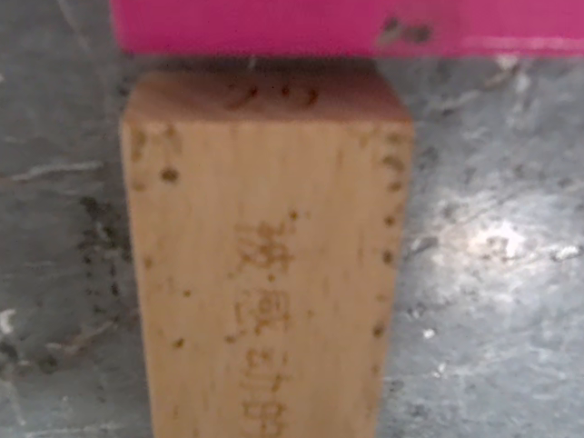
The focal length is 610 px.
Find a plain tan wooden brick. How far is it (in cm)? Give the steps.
Location: (262, 324)
Opposite edges: (145, 359), (385, 352)
Size in pixels = √((385 - 145)² + (359 - 352)²) = 240 px
Physical size ≈ 2.4 cm
Depth = focal length · physical size / size in pixels = 610 · 2.4 / 240 = 6.1 cm
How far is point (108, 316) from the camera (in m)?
0.08
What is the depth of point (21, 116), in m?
0.07
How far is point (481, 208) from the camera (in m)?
0.07
